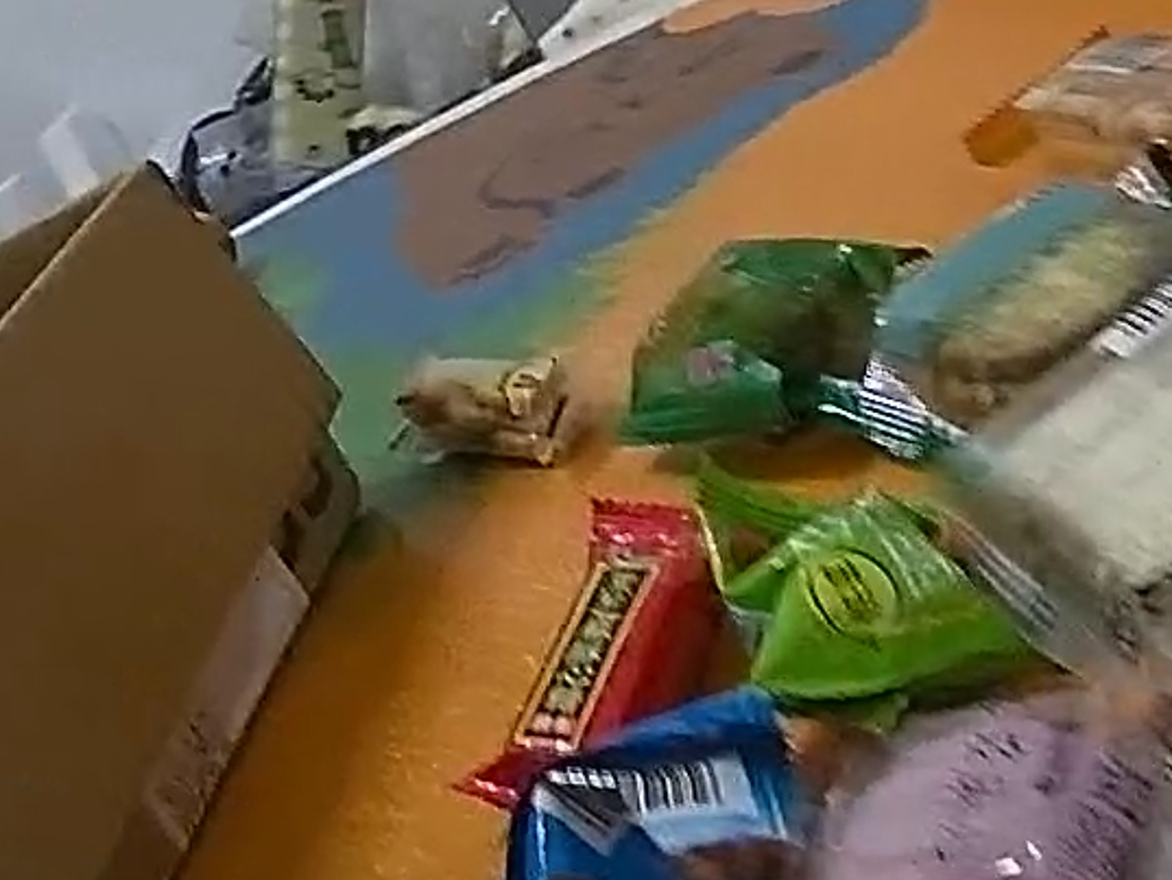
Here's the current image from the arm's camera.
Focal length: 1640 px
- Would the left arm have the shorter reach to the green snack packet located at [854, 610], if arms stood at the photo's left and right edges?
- no
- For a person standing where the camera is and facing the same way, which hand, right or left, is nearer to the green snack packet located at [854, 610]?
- right
